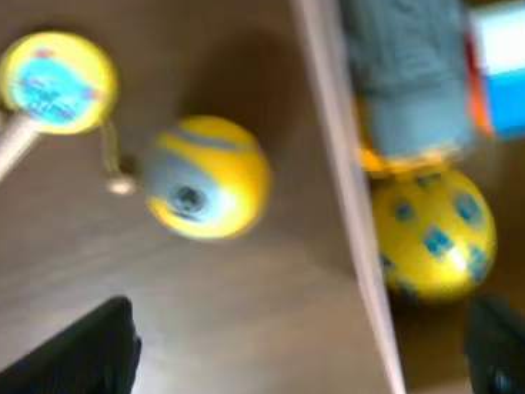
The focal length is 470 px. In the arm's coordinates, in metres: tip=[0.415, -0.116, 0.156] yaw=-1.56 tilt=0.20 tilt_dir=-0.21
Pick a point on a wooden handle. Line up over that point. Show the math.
Wooden handle: pixel (20, 134)
Where the gripper would land: (290, 137)
Error right in the image ~ -0.137 m
Error up in the image ~ 0.005 m
Image right, in the arm's axes = (cos(yaw), sin(yaw)) = (cos(-1.56), sin(-1.56)) = (0.011, -1.000)
Image up, in the arm's axes = (-sin(yaw), cos(yaw)) = (1.000, 0.011)
Move = error right * image right + error up * image up = -0.137 * (0.011, -1.000) + 0.005 * (1.000, 0.011) = (0.003, 0.137) m
New position = tip + move = (0.415, -0.116) + (0.003, 0.137) = (0.418, 0.021) m
Length of the move = sqrt(0.003**2 + 0.137**2) = 0.137 m
Lined up before the move (within 0.02 m)? 0.137 >= 0.02, so no
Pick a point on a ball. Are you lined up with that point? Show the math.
Ball: pixel (207, 174)
Where the gripper would land: (290, 137)
Error right in the image ~ -0.037 m
Error up in the image ~ -0.005 m
Image right, in the arm's axes = (cos(yaw), sin(yaw)) = (cos(-1.56), sin(-1.56)) = (0.011, -1.000)
Image up, in the arm's axes = (-sin(yaw), cos(yaw)) = (1.000, 0.011)
Move = error right * image right + error up * image up = -0.037 * (0.011, -1.000) + (-0.005) * (1.000, 0.011) = (-0.005, 0.037) m
New position = tip + move = (0.415, -0.116) + (-0.005, 0.037) = (0.410, -0.079) m
Length of the move = sqrt((-0.005)**2 + 0.037**2) = 0.037 m
Lined up (within 0.02 m)? 0.037 >= 0.02, so no
